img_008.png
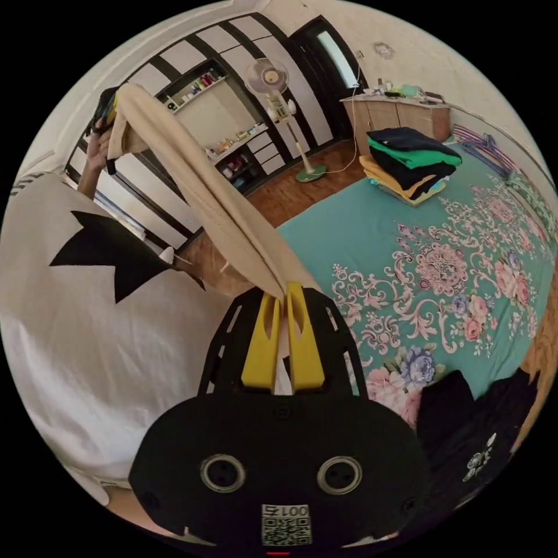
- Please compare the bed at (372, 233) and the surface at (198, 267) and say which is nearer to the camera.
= bed at (372, 233)
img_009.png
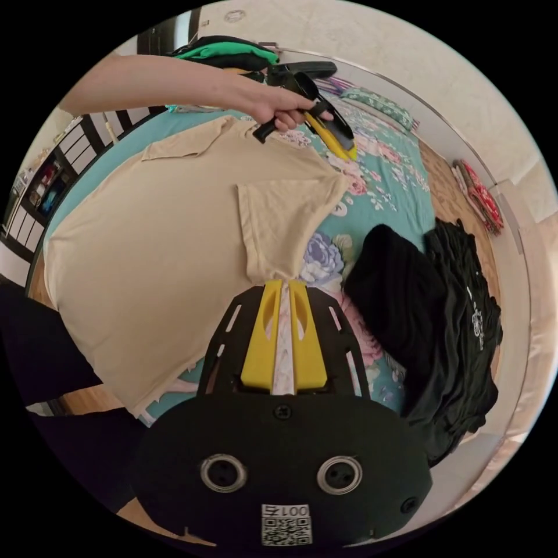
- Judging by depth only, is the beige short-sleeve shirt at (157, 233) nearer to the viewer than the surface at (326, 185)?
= yes
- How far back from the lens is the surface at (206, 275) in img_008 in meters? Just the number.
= 2.15
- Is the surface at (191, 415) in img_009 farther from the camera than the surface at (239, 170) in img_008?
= no
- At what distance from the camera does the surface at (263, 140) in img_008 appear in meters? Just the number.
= 2.00
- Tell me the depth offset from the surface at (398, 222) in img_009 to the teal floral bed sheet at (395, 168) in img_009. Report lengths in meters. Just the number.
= 0.08
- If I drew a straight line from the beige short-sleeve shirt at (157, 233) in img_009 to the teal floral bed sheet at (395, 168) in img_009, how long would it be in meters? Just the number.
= 0.73
